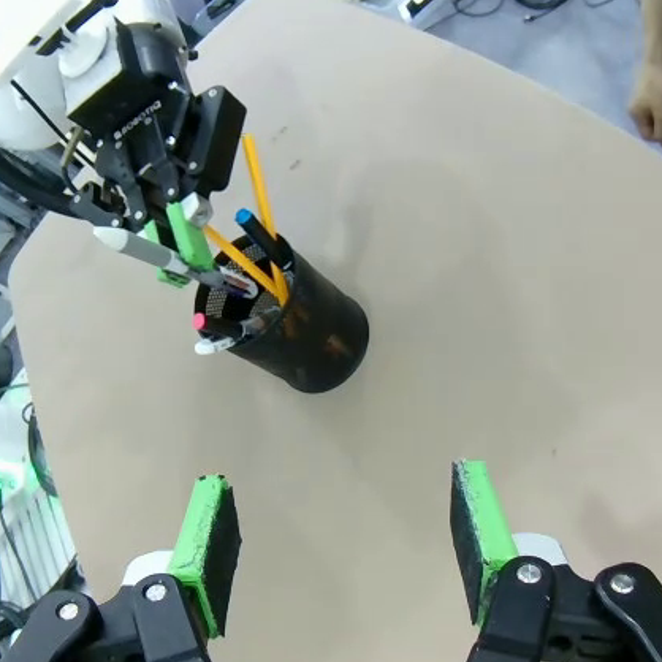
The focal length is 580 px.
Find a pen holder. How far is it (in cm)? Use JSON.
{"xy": [311, 346], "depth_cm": 37.2}
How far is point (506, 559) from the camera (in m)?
0.107
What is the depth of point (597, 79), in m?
1.329
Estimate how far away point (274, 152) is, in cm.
53.5
